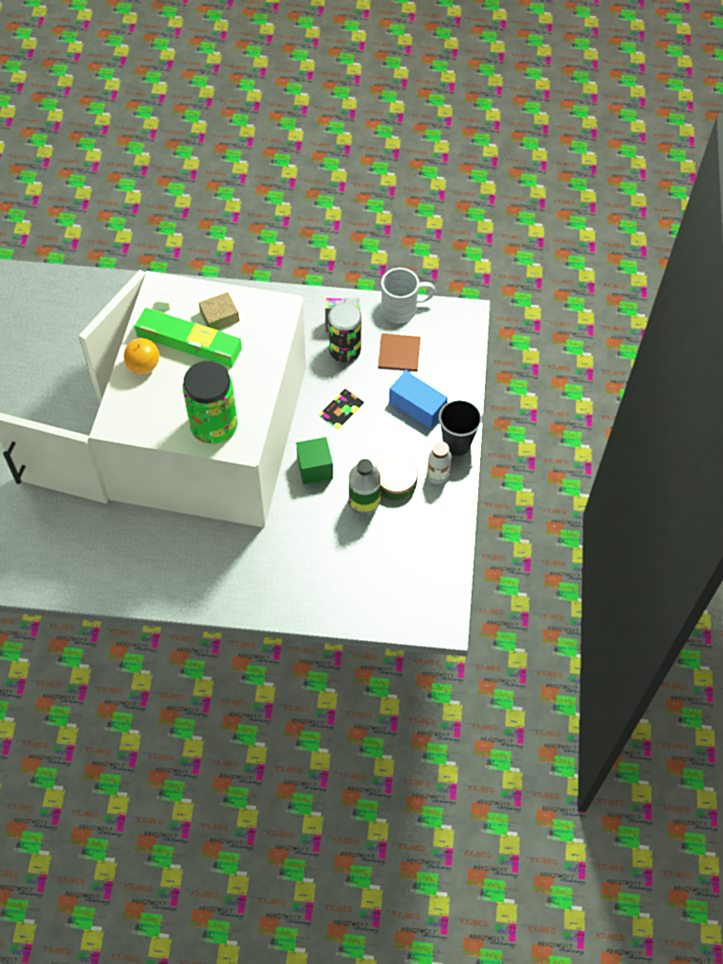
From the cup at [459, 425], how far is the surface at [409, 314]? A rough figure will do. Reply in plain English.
0.3 m or so.
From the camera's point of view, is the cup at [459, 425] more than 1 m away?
Yes
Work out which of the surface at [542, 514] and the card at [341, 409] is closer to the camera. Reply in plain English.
The card at [341, 409] is in front.
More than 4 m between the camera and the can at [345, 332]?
No
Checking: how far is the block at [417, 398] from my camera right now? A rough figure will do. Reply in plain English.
About 2.6 m from the camera.
